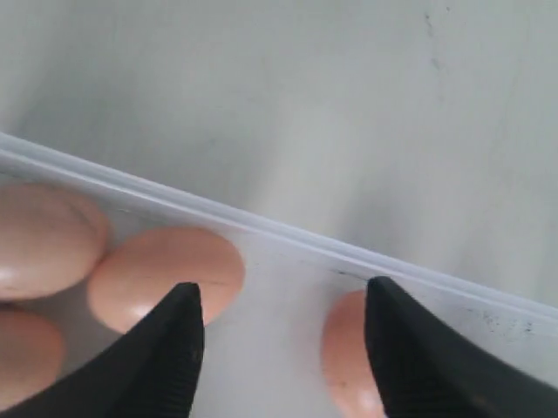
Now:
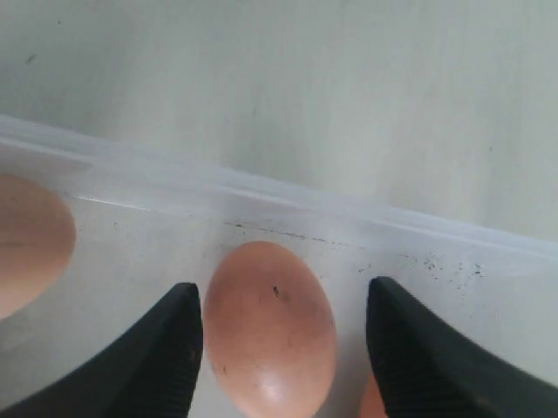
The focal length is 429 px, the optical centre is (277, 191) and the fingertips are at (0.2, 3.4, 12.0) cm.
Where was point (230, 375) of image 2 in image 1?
[345, 390]
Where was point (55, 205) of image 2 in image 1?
[231, 250]
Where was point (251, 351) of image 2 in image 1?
[357, 372]
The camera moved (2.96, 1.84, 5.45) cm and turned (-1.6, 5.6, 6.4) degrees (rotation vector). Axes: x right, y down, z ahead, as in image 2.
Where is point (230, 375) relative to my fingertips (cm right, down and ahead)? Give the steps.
In image 1: (345, 390)
Lens distortion: small
With the camera's turn undone = (345, 390) rotated by (1.6, -5.6, -6.4) degrees = (323, 367)
Disparity in x = 323 - 230 = 93 px
Pixels from centre = 323 - 277 = 46 px
Depth = (focal length * move right - pixels from centre * move ahead) / disparity = (429 * 2.96 - 46 * 5.45) / 93 = (1269.84 - 250.7) / 93 = 1019.14 / 93 = 11.0 cm
Right of the camera = (x - centre x) * depth / focal length = (230 - 277) * 11.0 / 429 = -1.2 cm
Down from the camera = (y - centre y) * depth / focal length = (375 - 191) * 11.0 / 429 = 4.7 cm
From the fingertips = (right, down, depth) - fingertips = (-1.2, 4.7, 11.0) - (0.2, 3.4, 12.0) = (-1.4, 1.3, -1.0) cm
Would the fingertips close on that exact spot? yes
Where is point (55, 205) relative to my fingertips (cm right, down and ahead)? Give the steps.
In image 1: (231, 250)
Lens distortion: small
With the camera's turn undone = (231, 250) rotated by (1.6, -5.6, -6.4) degrees = (195, 246)
Disparity in x = 195 - 55 = 140 px
Pixels from centre = 195 - 277 = -82 px
Depth = (focal length * move right - pixels from centre * move ahead) / disparity = (429 * 2.96 - (-82) * 5.45) / 140 = (1269.84 - (-446.9)) / 140 = 1716.74 / 140 = 12.3 cm
Right of the camera = (x - centre x) * depth / focal length = (55 - 277) * 12.3 / 429 = -6.4 cm
Down from the camera = (y - centre y) * depth / focal length = (205 - 191) * 12.3 / 429 = 0.4 cm
From the fingertips = (right, down, depth) - fingertips = (-6.4, 0.4, 12.3) - (0.2, 3.4, 12.0) = (-6.6, -3.0, 0.3) cm
Would the fingertips close on that exact spot? no
